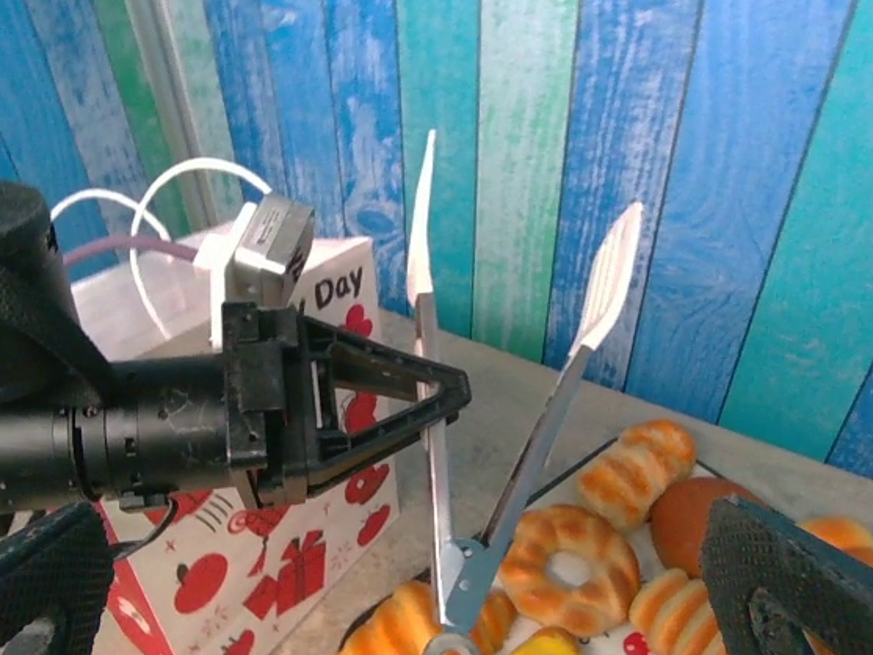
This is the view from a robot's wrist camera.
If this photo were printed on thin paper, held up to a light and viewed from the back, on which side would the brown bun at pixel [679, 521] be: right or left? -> left
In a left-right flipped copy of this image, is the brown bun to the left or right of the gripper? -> left
